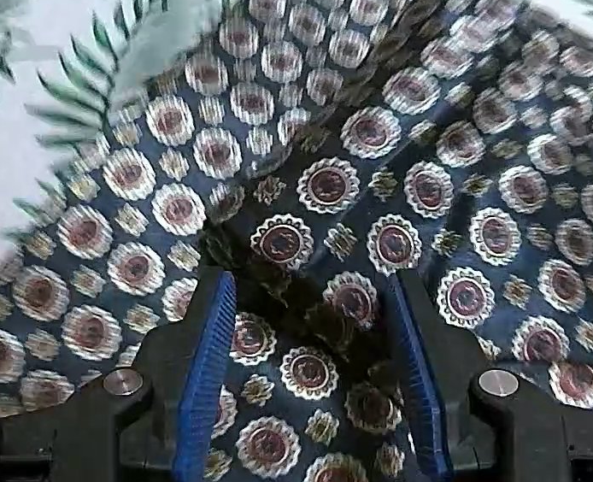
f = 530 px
The estimated depth of the surface at <245, 152> from the camera is 19.9 cm.
The estimated depth of the surface at <37, 369> from the camera is 15.7 cm.
The estimated depth of the surface at <329, 68> from the camera is 21.1 cm.
The estimated depth of the surface at <184, 36> from the camera is 23.6 cm.
